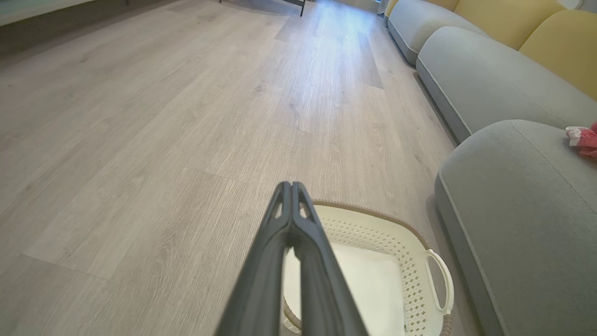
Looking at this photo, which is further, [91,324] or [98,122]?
[98,122]

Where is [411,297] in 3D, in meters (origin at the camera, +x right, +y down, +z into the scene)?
(0.226, 0.271, 0.438)

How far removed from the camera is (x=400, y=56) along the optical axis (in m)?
1.931

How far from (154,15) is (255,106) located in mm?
1110

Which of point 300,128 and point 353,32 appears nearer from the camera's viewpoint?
point 300,128

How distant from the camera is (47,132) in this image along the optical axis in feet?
2.069

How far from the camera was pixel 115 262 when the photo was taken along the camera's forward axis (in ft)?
1.463

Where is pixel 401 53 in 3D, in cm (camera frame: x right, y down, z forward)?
(92.6, -93.8, 197.6)

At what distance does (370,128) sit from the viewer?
3.311 ft

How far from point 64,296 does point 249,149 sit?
1.756 ft

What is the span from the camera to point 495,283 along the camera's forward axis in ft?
1.422

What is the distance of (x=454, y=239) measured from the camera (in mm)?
580

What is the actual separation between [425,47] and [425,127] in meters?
0.764

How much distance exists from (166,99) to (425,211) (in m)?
0.990

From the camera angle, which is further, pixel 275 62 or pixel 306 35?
pixel 306 35

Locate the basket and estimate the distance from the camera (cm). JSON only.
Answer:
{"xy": [410, 261], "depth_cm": 47.0}

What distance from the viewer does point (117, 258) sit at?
0.452m

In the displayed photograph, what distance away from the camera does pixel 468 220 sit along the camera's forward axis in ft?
1.760
